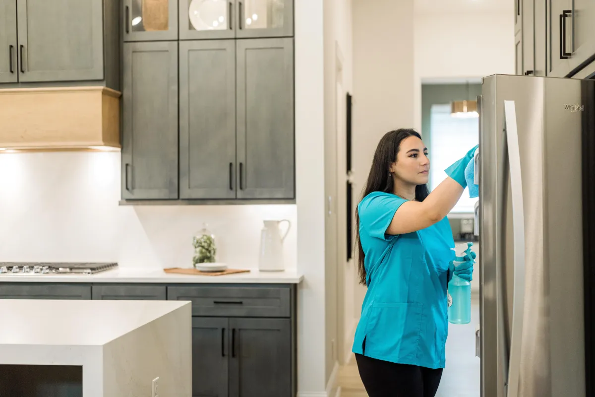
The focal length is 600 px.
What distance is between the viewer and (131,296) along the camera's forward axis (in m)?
3.49

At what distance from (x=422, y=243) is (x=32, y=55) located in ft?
9.32

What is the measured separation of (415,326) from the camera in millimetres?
1954

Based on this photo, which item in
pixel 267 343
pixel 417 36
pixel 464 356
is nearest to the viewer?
pixel 267 343

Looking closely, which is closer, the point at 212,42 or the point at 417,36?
the point at 212,42

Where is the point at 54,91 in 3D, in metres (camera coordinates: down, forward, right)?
(-0.65, 3.64, -1.47)

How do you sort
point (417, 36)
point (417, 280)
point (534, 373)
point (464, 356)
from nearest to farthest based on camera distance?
1. point (534, 373)
2. point (417, 280)
3. point (464, 356)
4. point (417, 36)

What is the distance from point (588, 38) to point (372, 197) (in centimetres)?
82

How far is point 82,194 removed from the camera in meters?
4.11

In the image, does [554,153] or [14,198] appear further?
[14,198]

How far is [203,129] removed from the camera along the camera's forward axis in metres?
3.68

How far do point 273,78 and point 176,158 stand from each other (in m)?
0.77

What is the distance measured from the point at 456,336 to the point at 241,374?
312 centimetres

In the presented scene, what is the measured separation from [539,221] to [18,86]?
3288 millimetres

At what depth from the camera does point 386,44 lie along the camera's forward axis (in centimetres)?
579

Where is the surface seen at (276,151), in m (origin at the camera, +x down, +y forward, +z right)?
(-0.28, 3.61, -0.13)

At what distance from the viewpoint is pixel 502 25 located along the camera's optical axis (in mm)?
7004

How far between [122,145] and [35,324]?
201 cm

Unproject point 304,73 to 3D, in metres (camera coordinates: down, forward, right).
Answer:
(-0.73, 3.53, 0.04)

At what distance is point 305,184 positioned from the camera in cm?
354

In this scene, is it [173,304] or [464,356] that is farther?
[464,356]

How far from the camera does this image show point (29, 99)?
366cm

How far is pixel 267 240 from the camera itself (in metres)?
3.65
